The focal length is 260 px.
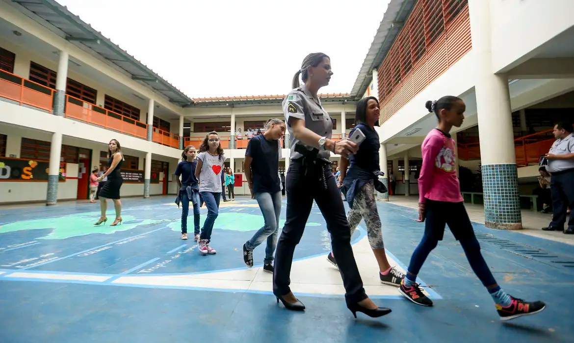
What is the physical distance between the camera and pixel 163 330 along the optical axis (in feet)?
4.85

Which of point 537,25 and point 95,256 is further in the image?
point 537,25

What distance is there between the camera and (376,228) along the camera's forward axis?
2.20m

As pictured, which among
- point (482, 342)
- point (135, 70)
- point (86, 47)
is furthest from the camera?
point (135, 70)

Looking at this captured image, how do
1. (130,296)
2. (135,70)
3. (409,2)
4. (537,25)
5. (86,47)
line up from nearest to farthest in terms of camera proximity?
(130,296) → (537,25) → (409,2) → (86,47) → (135,70)

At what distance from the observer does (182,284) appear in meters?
2.18

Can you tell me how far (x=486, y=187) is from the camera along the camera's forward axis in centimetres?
496

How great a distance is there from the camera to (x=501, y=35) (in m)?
4.66

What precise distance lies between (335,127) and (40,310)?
20.1 meters

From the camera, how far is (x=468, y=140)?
13.4 metres

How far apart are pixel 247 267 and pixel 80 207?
9299mm

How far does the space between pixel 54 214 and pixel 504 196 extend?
34.2 feet

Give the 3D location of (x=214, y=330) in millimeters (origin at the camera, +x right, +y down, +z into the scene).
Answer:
(-411, 906, 1469)

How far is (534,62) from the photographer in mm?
4855

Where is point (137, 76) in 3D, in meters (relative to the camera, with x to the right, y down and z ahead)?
(-8.27, -5.27, 14.28)

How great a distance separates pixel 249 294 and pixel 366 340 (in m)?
0.95

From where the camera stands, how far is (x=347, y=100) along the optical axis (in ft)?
60.2

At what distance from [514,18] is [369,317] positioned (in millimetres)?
5508

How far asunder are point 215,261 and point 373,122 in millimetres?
2204

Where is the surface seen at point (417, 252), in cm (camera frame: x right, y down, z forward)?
(94, 58, 186)

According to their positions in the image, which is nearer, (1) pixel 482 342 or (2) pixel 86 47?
(1) pixel 482 342

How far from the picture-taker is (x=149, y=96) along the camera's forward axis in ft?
51.5
